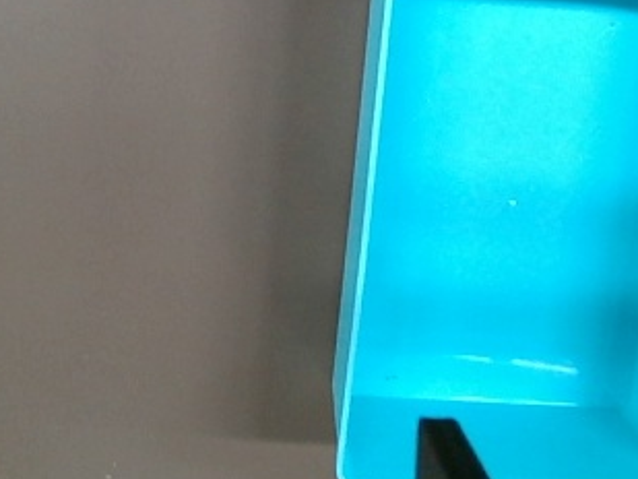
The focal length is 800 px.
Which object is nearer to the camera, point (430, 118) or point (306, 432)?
point (430, 118)

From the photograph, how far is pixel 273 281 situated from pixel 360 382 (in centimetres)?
10.0

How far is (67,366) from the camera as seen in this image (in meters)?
0.577

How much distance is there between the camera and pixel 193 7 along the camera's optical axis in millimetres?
508

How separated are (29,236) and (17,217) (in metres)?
0.016

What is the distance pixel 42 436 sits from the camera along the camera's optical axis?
59.2 cm

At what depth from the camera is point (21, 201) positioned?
1.757 feet

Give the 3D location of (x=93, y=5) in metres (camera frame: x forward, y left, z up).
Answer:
(0.500, 0.147, 0.153)

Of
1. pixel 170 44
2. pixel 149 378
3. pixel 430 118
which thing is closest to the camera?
pixel 170 44

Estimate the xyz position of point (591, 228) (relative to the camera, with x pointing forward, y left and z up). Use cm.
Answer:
(58.5, -19.0, 1.0)

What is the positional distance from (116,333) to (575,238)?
1.090 ft

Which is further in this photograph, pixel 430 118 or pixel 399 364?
pixel 399 364

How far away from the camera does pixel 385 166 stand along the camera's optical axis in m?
0.554

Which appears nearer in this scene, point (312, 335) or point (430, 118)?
point (430, 118)

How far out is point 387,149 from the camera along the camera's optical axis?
1.806ft

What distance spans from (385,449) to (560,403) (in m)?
0.155

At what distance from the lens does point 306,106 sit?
21.13 inches

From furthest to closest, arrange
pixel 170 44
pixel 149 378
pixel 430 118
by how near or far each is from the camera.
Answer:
pixel 149 378 → pixel 430 118 → pixel 170 44

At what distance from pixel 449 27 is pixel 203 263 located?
0.763 feet

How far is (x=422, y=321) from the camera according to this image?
1.945ft

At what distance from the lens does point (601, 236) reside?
1.927 ft

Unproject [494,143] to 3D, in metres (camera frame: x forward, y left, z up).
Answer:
(0.558, -0.119, 0.067)

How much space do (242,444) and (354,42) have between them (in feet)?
1.003
